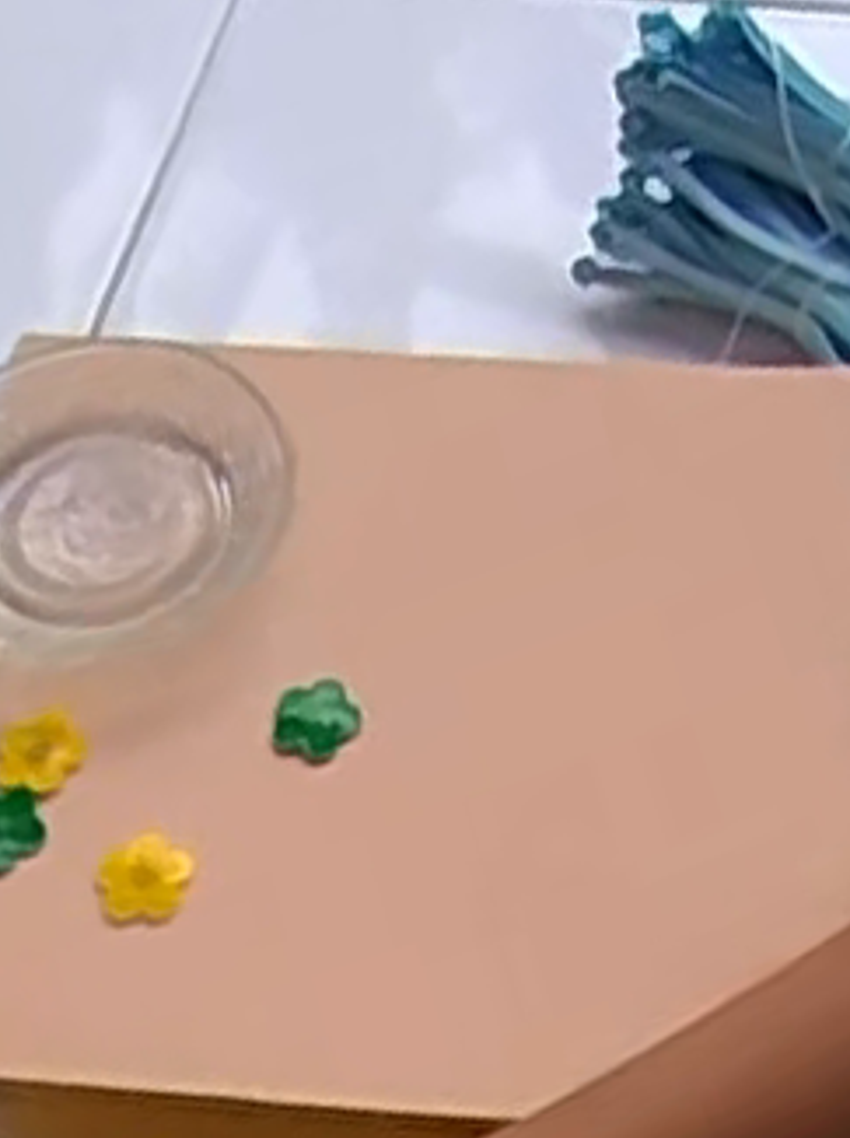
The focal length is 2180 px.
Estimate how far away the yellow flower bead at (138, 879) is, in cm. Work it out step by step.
Opposite edges: (94, 876), (193, 876)
Real size ≈ 2.5 cm
Apparent size = 193 − 94 = 99 px
Distance from the camera = focal length × real size ÷ apparent size = 2180 × 2.5 ÷ 99 = 55.1 cm
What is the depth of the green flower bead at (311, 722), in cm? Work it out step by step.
Opposite edges: (272, 722), (363, 722)
Real size ≈ 2.5 cm
Apparent size = 363 − 272 = 91 px
Distance from the camera = focal length × real size ÷ apparent size = 2180 × 2.5 ÷ 91 = 59.9 cm
